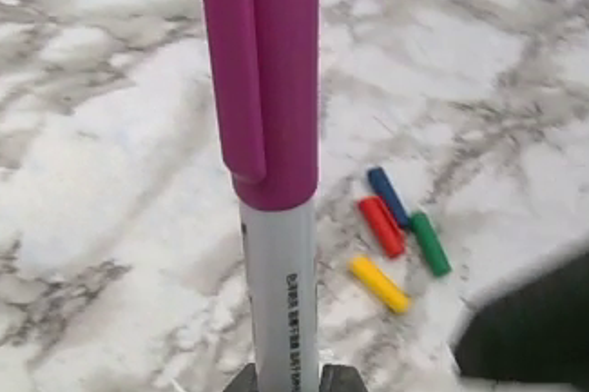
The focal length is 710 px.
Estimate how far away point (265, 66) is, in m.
0.07
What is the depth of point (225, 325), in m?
0.38
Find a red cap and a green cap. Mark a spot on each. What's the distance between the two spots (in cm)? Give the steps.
Red cap: pixel (374, 211), depth: about 43.0 cm
Green cap: pixel (423, 229), depth: about 43.7 cm
Offset in the image plane: about 3.2 cm
Depth offset = 43.7 - 43.0 = 0.7 cm
Total distance = sqrt(offset in the image plane^2 + depth offset^2) = sqrt(3.2^2 + 0.7^2) = 3.3 cm
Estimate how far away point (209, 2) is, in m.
0.07
